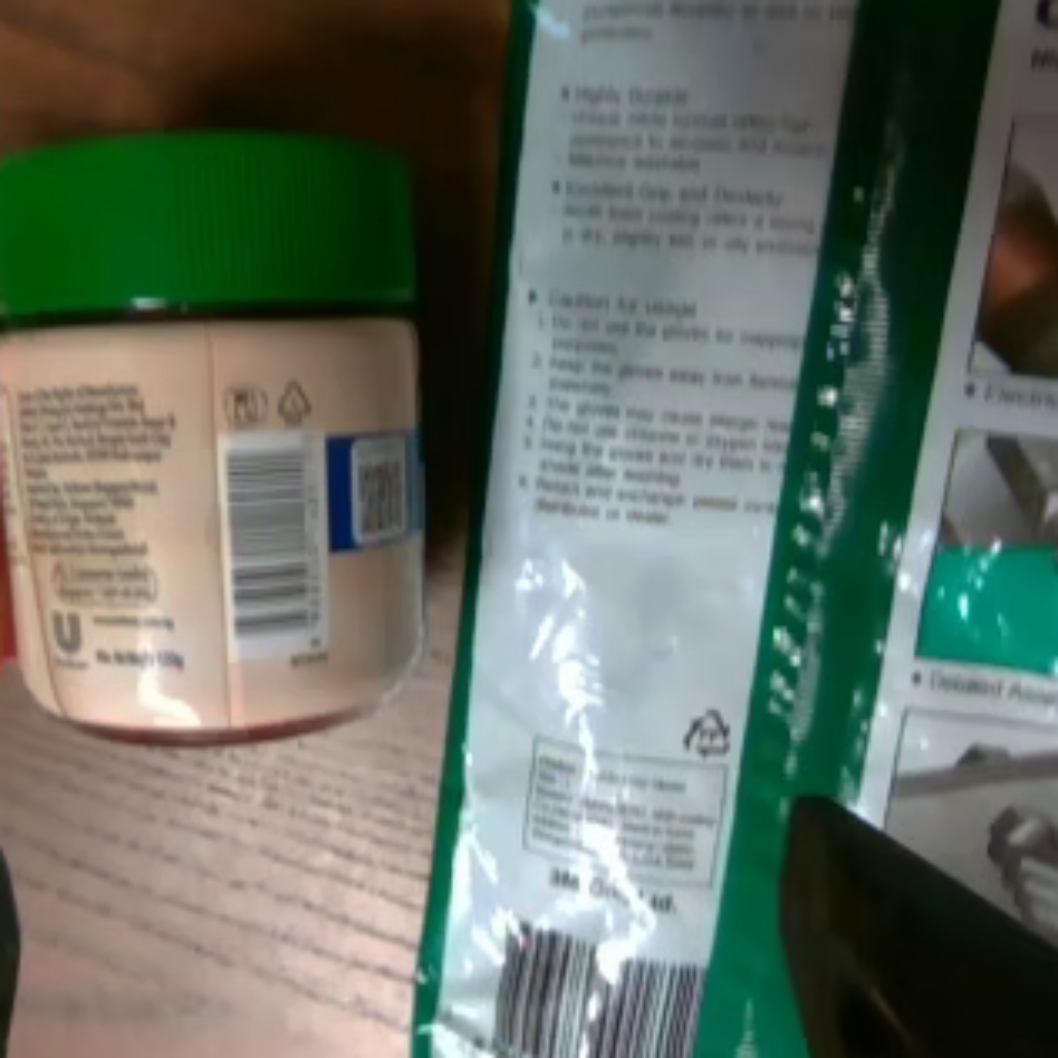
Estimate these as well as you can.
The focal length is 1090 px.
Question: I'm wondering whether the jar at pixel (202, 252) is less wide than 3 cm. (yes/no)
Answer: no

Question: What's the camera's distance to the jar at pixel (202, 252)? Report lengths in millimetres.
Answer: 144 mm

